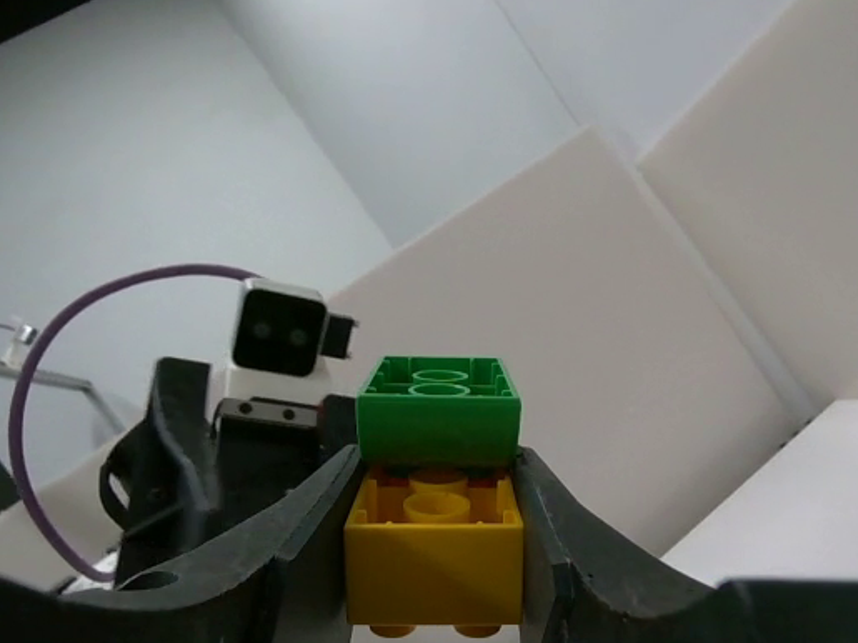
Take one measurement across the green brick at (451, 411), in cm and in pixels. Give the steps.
Actual span ≈ 3.2 cm
Edge pixels: (357, 409), (520, 413)
Span in pixels = sqrt((520 - 357)^2 + (413 - 409)^2) = 163 px
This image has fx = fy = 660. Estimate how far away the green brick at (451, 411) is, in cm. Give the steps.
Distance = focal length * actual span / span in pixels = 660 * 3.2 / 163 = 13.0 cm
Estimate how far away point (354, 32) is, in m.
1.483
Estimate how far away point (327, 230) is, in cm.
212.7
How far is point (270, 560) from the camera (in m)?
0.084
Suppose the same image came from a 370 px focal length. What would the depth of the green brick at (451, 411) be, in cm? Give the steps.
Distance = focal length * actual span / span in pixels = 370 * 3.2 / 163 = 7.3 cm
